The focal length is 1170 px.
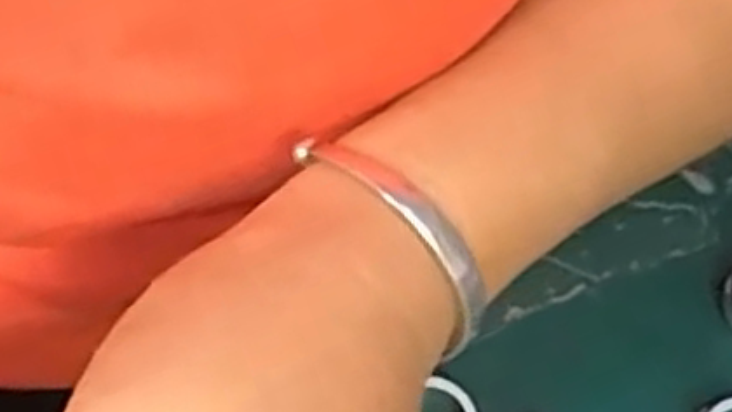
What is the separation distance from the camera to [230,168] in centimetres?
25.2

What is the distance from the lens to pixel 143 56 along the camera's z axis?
8.55 inches

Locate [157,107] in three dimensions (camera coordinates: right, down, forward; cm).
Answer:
(-4.0, -1.9, 22.9)

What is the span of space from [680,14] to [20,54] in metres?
0.136

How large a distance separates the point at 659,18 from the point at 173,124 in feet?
0.345

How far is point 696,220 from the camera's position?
327mm

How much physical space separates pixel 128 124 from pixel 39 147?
2.0cm

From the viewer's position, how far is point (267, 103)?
22.9 centimetres

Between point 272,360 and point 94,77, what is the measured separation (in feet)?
0.219

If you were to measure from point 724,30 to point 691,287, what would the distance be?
0.308ft

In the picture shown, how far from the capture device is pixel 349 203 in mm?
218

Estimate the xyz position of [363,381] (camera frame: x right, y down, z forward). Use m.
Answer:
(0.000, 0.030, 0.199)

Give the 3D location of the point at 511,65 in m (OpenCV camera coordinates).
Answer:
(0.030, -0.029, 0.240)

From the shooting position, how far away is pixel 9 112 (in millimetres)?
229

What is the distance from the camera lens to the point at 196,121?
232mm

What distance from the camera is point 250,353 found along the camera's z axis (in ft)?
0.643

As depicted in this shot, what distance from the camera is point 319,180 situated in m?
0.223
